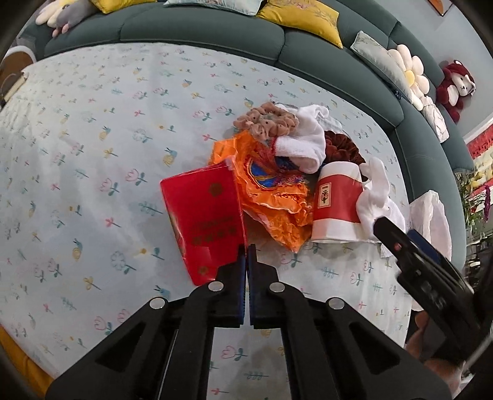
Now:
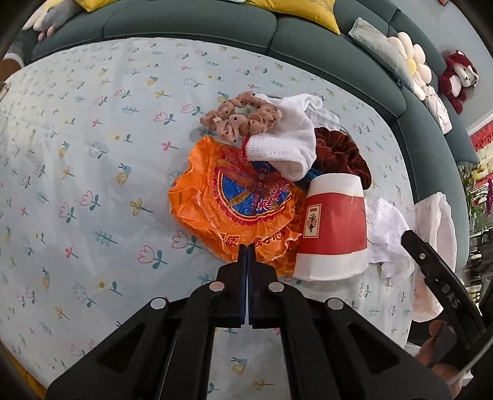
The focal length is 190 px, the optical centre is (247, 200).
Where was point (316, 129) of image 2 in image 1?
[325, 133]
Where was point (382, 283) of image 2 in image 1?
[383, 263]
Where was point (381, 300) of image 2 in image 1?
[383, 278]
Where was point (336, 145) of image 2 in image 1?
[340, 145]
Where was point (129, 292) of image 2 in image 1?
[172, 257]
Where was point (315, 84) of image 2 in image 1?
[322, 96]
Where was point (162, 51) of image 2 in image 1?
[191, 58]
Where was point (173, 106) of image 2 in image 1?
[208, 106]
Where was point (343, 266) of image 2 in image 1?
[352, 231]
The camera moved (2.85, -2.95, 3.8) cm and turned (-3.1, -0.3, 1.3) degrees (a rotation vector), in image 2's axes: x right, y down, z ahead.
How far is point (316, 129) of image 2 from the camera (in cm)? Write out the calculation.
Same point in image 1: (325, 133)
Lens distortion: too large to triangulate
Depth ≈ 18.2 cm
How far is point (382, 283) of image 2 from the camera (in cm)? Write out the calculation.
Same point in image 1: (383, 263)
Lens distortion: too large to triangulate
Depth ≈ 17.4 cm
